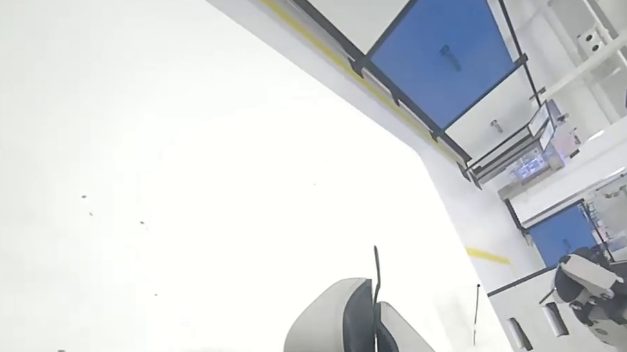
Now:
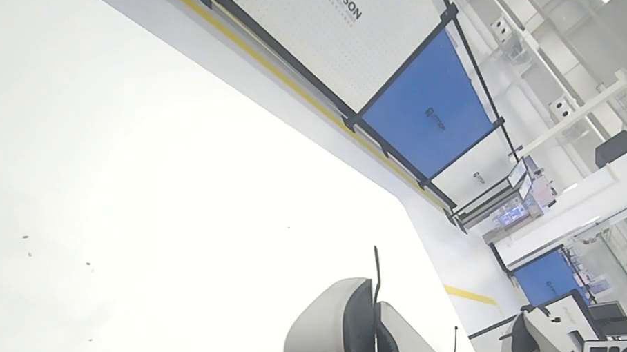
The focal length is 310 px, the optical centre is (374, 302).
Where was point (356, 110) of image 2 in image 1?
[364, 51]
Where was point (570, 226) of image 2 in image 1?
[592, 179]
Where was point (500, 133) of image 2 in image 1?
[522, 73]
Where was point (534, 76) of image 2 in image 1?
[562, 2]
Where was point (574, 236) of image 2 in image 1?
[596, 189]
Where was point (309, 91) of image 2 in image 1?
[313, 30]
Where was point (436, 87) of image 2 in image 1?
[453, 20]
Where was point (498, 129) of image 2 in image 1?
[520, 68]
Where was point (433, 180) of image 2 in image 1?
[447, 130]
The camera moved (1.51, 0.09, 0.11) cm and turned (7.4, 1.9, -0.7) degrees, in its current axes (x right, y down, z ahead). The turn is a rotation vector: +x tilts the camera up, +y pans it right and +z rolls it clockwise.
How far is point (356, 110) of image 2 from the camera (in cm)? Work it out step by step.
Same point in image 1: (364, 51)
Lens distortion: small
Without the rotation = (364, 51) rotated by (-7.4, -1.9, 0.7) degrees = (358, 111)
Parallax in x = 358 - 356 = 2 px, too small to triangulate
Depth ≈ 230.4 cm
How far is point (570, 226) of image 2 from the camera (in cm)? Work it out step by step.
Same point in image 1: (592, 179)
Lens distortion: small
Without the rotation = (592, 179) rotated by (-7.4, -1.9, 0.7) degrees = (570, 228)
Parallax in y = 228 - 226 = 2 px, too small to triangulate
Depth ≈ 351.1 cm
